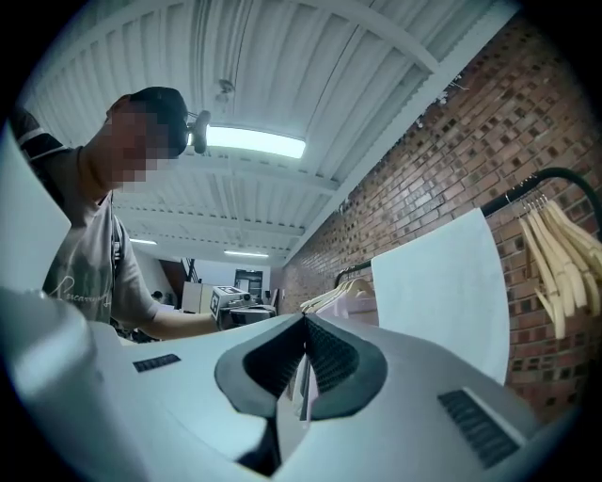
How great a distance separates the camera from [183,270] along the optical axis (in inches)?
215.94

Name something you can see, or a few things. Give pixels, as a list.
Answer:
- white cloth (442, 281)

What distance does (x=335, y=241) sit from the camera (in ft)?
5.612

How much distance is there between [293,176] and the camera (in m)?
1.702

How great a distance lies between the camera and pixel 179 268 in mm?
5374

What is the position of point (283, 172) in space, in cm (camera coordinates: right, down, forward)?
(-25.2, -87.3, 166.9)

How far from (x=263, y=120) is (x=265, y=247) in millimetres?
3538

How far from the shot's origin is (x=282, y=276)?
14.950 feet

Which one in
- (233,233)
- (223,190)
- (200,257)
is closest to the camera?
(223,190)

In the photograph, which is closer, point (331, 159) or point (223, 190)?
point (331, 159)

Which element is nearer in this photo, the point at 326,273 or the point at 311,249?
the point at 326,273

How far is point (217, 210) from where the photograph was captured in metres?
2.505

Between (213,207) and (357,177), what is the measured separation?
99.50 inches

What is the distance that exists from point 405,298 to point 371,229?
84.9 centimetres

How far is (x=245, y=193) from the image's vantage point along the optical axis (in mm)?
2129

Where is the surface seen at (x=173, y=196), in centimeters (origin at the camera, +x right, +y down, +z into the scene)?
(-235.6, -83.6, 198.0)

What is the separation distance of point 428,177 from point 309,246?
6.722ft

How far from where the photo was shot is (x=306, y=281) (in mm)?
2522
